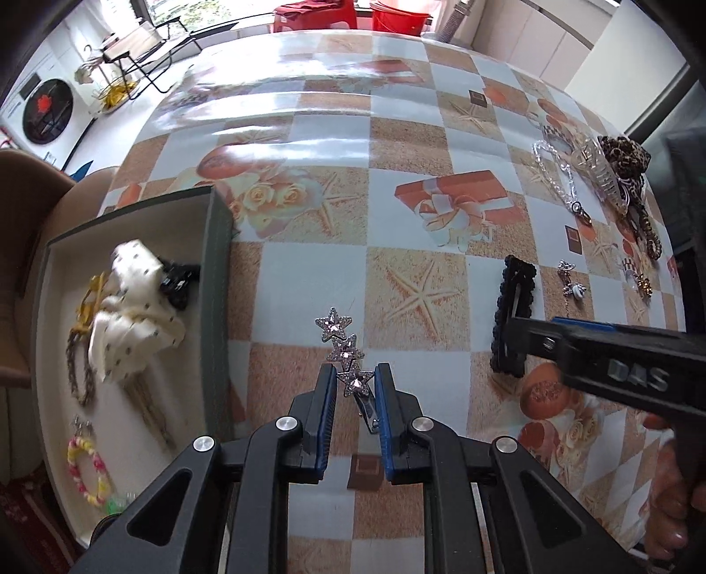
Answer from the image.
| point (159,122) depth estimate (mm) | 192 |
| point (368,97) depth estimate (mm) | 202 |
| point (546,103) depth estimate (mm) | 224 |
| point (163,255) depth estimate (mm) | 155 |
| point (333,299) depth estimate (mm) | 160 |
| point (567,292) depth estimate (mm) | 167 |
